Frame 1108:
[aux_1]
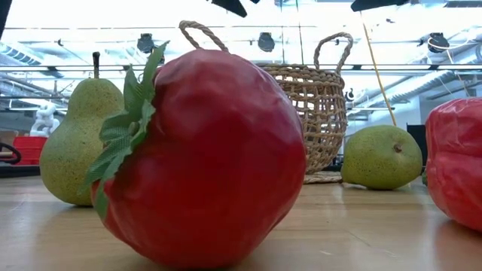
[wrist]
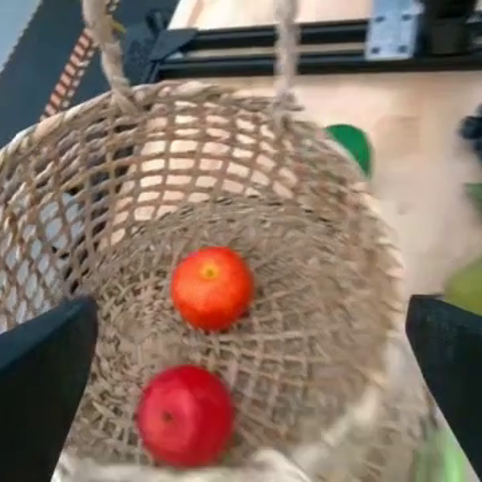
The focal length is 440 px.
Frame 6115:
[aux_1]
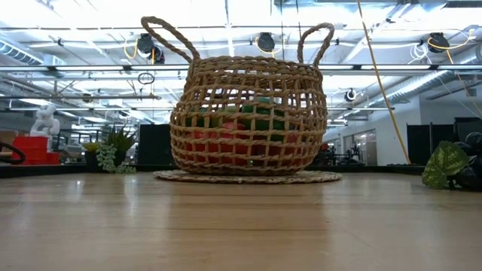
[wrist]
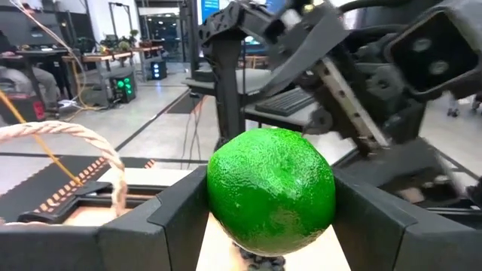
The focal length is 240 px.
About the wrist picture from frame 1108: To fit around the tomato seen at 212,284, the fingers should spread 7.3 centimeters.
